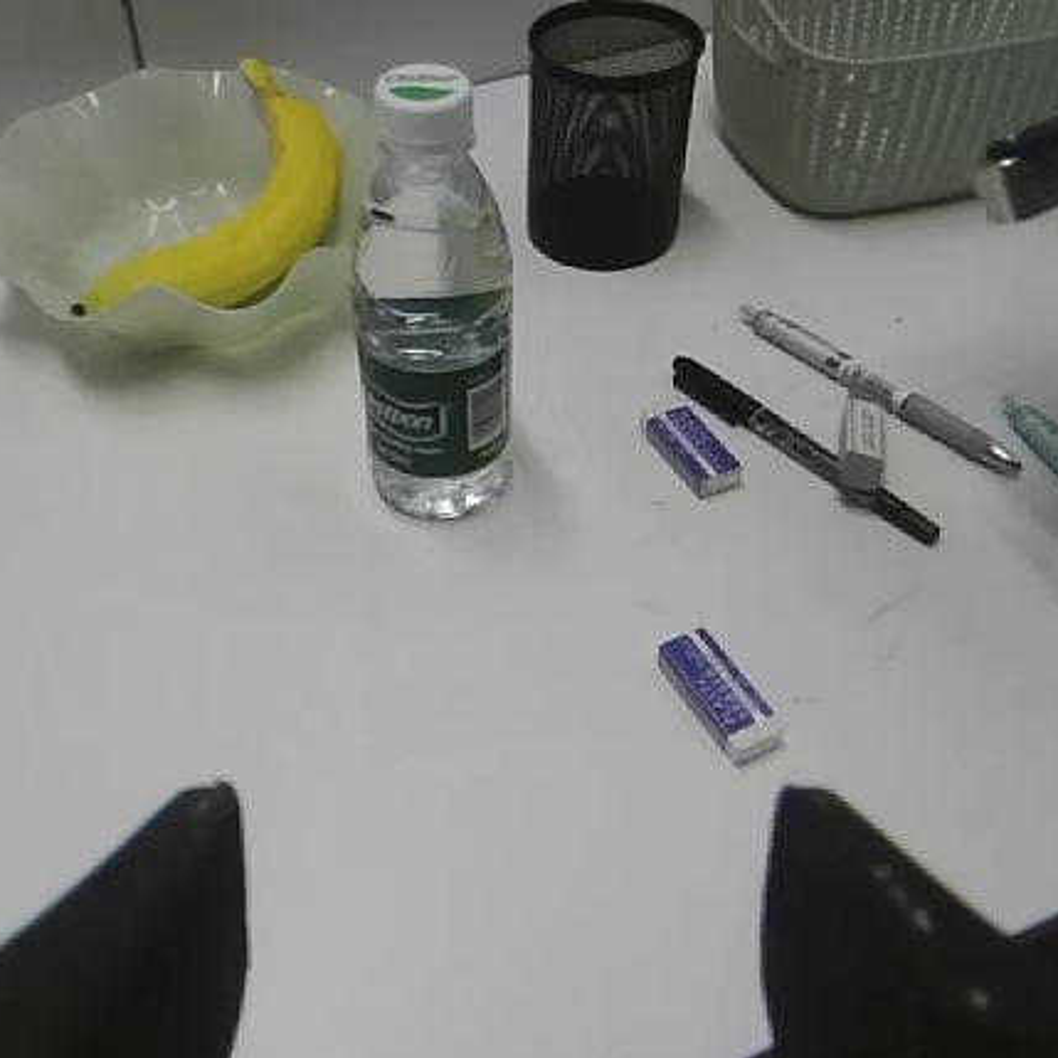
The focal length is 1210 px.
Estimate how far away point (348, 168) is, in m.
0.612
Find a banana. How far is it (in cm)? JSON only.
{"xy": [235, 260], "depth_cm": 56.5}
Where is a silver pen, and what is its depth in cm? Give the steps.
Position in the image: (913, 408)
Opposite edges: (740, 307), (1019, 470)
Apparent size = √((1019 − 740)² + (470 − 307)²) = 323 px
Real size ≈ 14.7 cm
Depth = focal length × real size / apparent size = 1210 × 14.7 / 323 = 55.1 cm
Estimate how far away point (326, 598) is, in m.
0.462
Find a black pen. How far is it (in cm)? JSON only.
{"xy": [701, 383], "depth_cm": 53.4}
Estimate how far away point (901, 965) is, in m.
0.086
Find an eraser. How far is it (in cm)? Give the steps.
Position in the image: (711, 684)
Opposite edges: (672, 638), (765, 750)
Apparent size = √((765 − 672)² + (750 − 638)²) = 146 px
Real size ≈ 5.0 cm
Depth = focal length × real size / apparent size = 1210 × 5.0 / 146 = 41.4 cm
